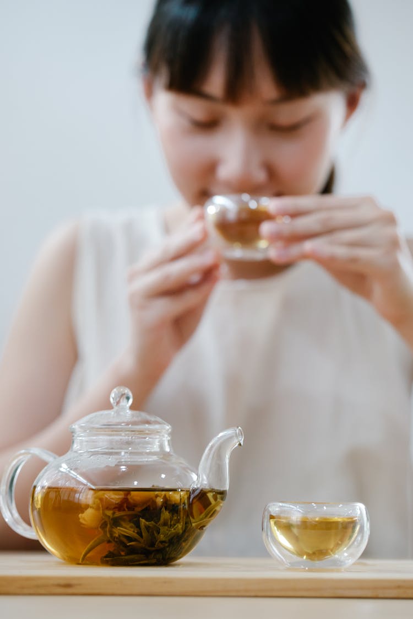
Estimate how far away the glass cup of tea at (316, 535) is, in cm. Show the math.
Endpoints: (262, 535), (369, 535)
Real size ≈ 6.7 cm
Size in pixels = 369 - 262 = 107 px
Focal length ≈ 1680 px
Depth = focal length · real size / size in pixels = 1680 · 6.7 / 107 = 105.2 cm
